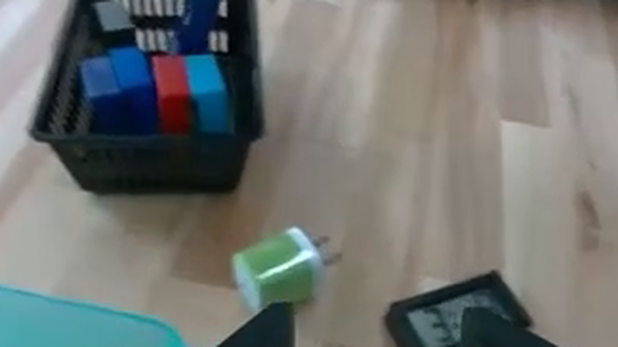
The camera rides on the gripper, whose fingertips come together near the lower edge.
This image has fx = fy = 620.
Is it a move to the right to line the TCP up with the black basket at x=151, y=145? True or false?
False

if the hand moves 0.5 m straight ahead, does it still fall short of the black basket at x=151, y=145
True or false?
False

